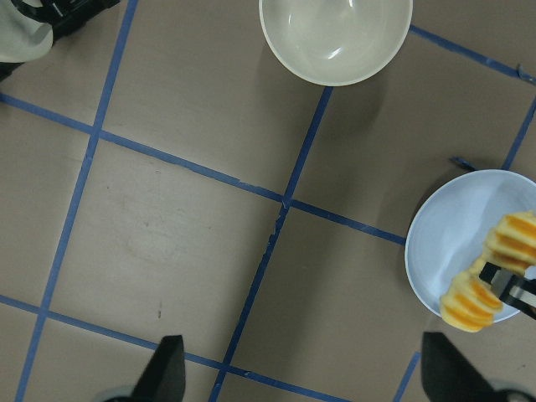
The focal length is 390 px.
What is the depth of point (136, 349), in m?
0.507
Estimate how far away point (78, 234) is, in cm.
47.6
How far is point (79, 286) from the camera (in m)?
0.488
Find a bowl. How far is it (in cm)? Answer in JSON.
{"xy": [332, 42], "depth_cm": 44.3}
